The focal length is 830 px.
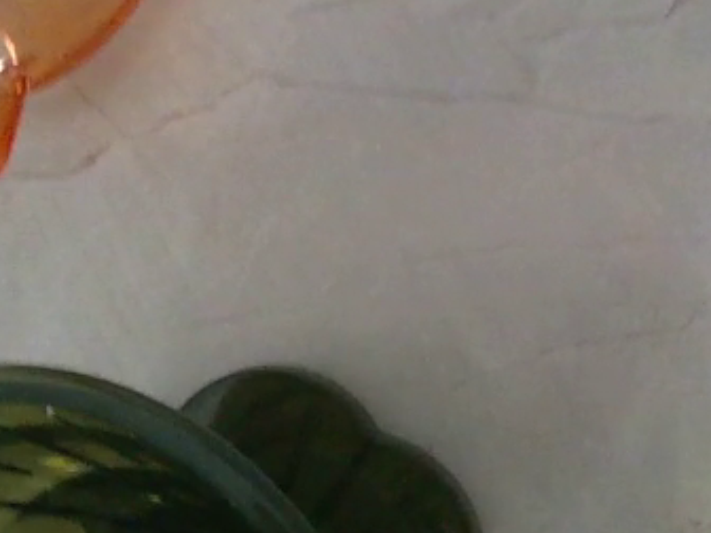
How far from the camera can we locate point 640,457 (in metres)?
0.16

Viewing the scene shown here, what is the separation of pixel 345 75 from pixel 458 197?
1.48 inches

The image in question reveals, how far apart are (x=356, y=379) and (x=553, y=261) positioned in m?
0.05

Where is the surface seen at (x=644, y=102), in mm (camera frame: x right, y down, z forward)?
(59, -34, 165)

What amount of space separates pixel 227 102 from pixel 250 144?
1.1 cm

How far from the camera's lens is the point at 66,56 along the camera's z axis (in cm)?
20.3

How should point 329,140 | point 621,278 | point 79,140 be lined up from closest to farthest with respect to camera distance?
point 621,278, point 329,140, point 79,140

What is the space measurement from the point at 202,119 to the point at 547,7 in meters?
0.08

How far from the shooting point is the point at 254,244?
191 millimetres

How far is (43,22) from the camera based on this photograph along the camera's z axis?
20.7 centimetres

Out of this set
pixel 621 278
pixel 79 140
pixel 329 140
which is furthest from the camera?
pixel 79 140

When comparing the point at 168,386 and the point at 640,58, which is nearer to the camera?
the point at 640,58

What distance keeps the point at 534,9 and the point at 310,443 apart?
10.2 centimetres

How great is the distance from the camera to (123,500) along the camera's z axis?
154mm

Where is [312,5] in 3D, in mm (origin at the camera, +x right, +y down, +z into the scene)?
(-9, -58, 190)

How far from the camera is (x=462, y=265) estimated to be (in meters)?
0.18

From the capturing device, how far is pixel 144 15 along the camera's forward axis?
203 millimetres

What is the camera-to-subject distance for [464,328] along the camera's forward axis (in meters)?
0.17

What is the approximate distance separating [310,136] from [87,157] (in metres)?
0.06

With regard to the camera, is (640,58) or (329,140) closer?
(640,58)

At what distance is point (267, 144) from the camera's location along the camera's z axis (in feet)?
0.63

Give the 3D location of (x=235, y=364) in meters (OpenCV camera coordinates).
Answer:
(-0.026, 0.022, 0.191)
